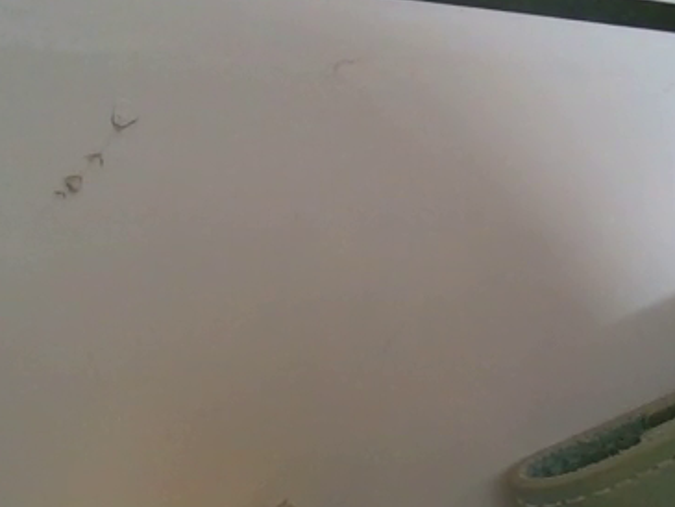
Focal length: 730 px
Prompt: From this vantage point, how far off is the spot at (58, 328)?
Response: about 0.086 metres

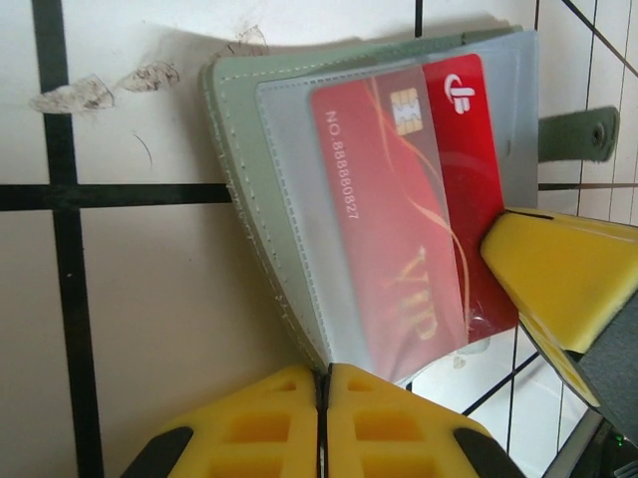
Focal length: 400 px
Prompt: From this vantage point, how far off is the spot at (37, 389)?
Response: about 0.063 metres

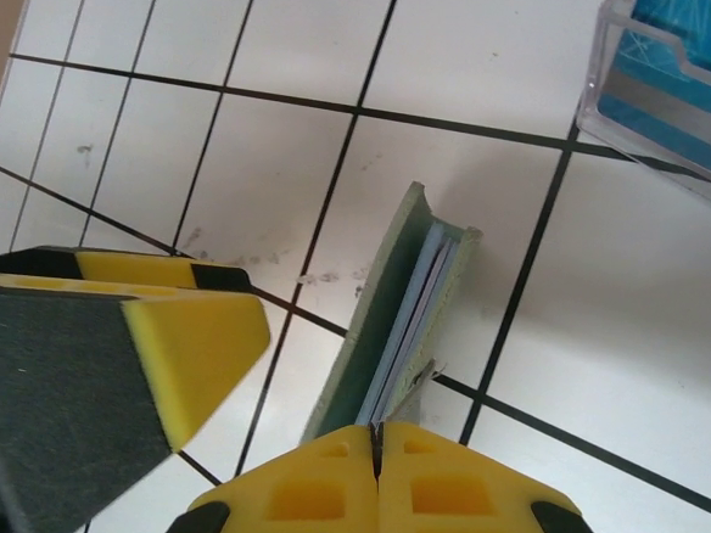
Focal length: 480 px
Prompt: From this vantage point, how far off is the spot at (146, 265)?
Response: about 0.172 metres

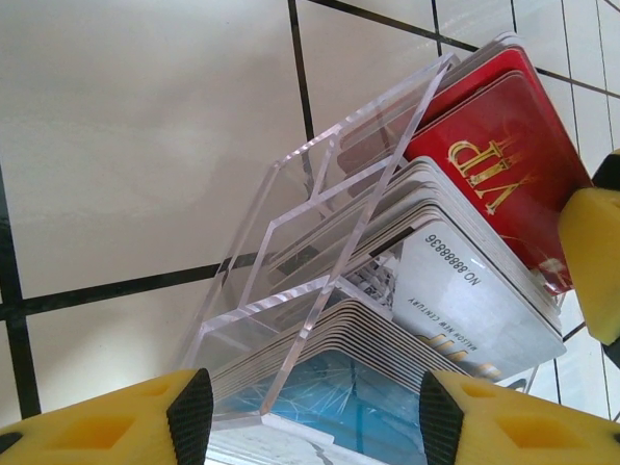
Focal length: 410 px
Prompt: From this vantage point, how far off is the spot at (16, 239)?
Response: about 0.098 metres

